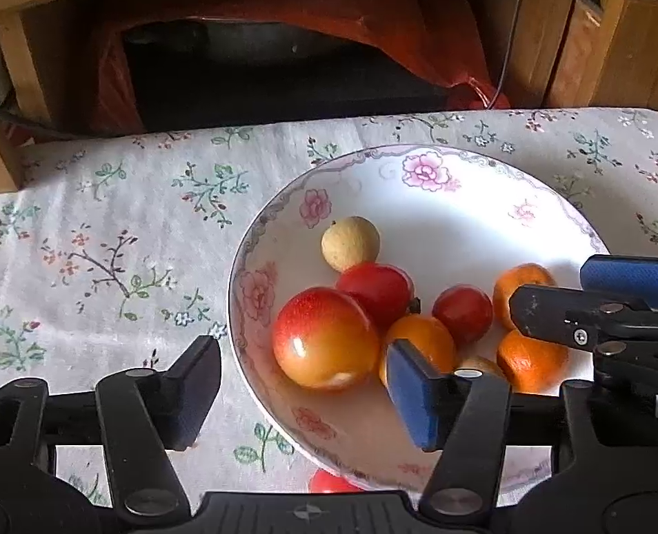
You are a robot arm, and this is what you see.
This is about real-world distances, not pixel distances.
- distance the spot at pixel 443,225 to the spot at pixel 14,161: 27 cm
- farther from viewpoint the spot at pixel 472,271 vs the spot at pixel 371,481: the spot at pixel 472,271
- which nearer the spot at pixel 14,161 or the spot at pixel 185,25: the spot at pixel 14,161
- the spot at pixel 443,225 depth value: 27 cm
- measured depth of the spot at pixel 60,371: 22 cm
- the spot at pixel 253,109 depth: 38 cm
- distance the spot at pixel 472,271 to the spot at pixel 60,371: 21 cm
